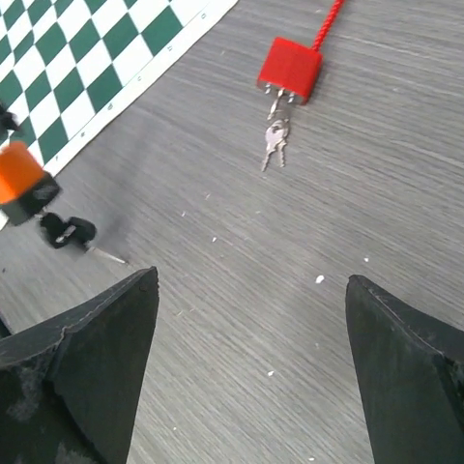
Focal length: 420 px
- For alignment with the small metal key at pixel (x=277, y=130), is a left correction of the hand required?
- No
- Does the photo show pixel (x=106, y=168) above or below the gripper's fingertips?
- In the photo, pixel (x=106, y=168) is above the gripper's fingertips.
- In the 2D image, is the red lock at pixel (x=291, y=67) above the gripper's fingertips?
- Yes.
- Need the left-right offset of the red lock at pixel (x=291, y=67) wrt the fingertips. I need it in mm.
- Roughly 25mm to the right for the red lock at pixel (x=291, y=67).
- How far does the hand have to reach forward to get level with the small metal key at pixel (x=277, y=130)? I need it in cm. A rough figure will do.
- The small metal key at pixel (x=277, y=130) is 15cm ahead.
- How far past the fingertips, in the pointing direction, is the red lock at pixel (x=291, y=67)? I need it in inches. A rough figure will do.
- 6in.
